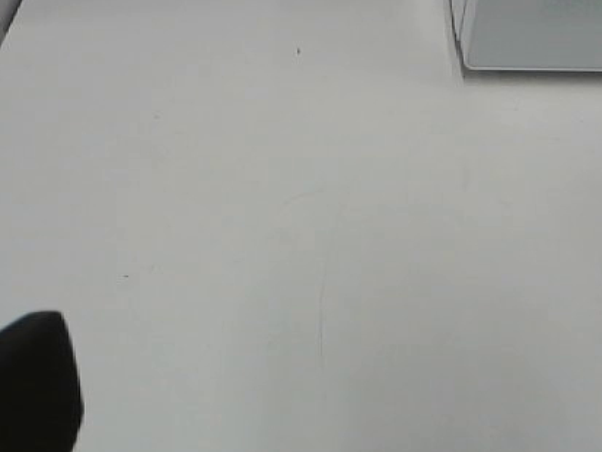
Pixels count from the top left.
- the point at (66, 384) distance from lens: 12.2 centimetres
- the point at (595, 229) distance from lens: 44.8 centimetres
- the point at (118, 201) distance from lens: 48.1 centimetres
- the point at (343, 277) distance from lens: 43.5 centimetres
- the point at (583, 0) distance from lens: 46.5 centimetres
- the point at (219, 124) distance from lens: 52.1 centimetres
